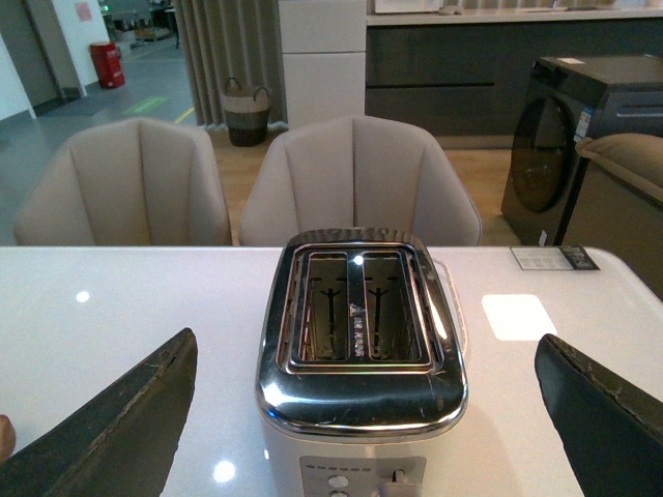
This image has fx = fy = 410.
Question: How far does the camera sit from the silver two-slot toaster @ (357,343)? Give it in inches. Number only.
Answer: 12.4

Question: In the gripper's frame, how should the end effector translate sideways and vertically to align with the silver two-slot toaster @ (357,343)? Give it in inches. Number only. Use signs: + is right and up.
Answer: [0.5, -5.8]

